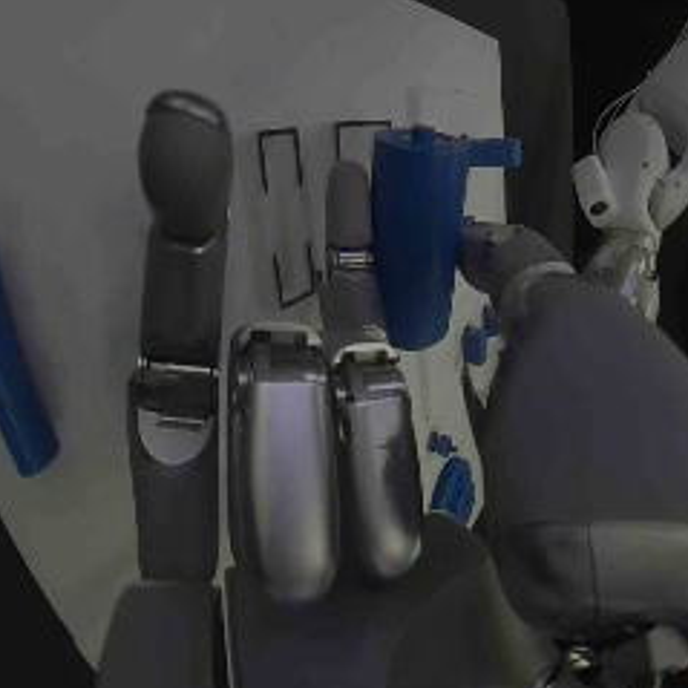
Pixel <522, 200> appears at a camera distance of 14 inches.
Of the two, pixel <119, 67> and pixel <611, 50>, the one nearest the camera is pixel <119, 67>.
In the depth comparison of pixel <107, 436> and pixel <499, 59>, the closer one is pixel <107, 436>.
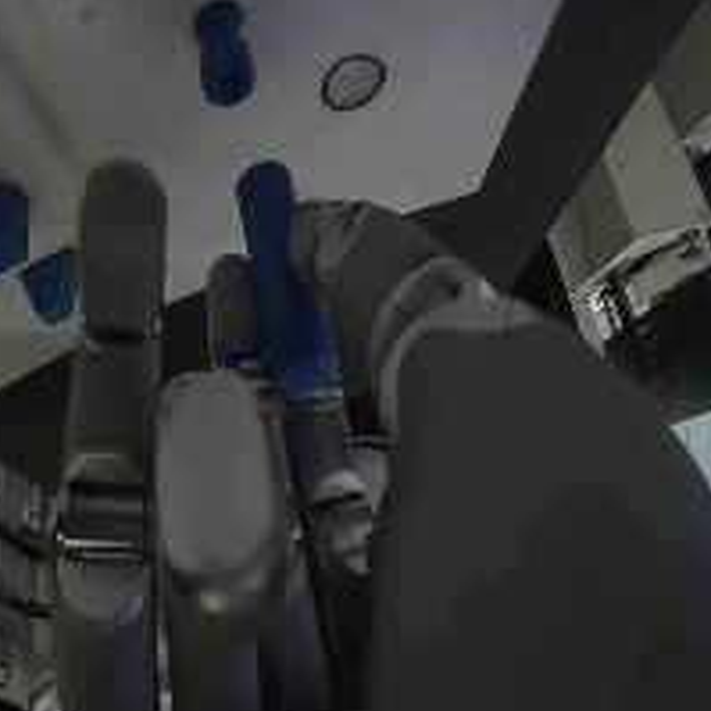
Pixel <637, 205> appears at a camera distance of 48 inches.
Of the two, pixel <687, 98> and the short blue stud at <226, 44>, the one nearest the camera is the short blue stud at <226, 44>.
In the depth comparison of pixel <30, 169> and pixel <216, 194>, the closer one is pixel <30, 169>.
